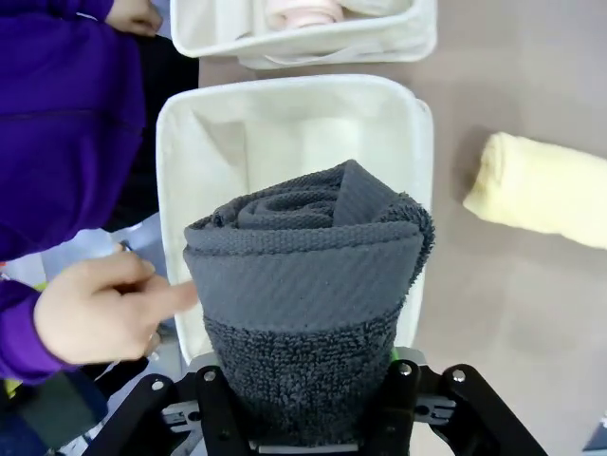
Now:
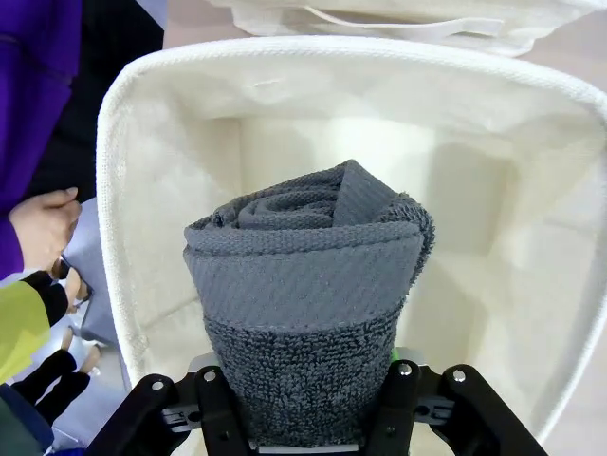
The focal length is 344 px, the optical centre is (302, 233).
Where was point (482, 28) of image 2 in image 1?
[371, 49]
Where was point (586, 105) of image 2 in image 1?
[381, 87]
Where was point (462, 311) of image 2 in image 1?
hidden
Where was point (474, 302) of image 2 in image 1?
hidden
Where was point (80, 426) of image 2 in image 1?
hidden
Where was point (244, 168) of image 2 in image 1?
[250, 153]
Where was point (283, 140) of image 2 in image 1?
[271, 134]
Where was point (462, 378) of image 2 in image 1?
on the gripper
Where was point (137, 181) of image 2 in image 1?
[179, 156]
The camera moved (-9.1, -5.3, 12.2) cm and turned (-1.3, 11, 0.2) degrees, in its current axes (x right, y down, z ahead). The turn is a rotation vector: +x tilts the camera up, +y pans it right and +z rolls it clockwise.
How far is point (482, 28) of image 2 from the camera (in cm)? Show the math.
Same point in image 1: (371, 49)
Lens distortion: too large to triangulate
Depth ~ 14.8 cm
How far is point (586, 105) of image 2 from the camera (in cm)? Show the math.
Same point in image 1: (381, 87)
Lens distortion: too large to triangulate
Depth ~ 8.6 cm
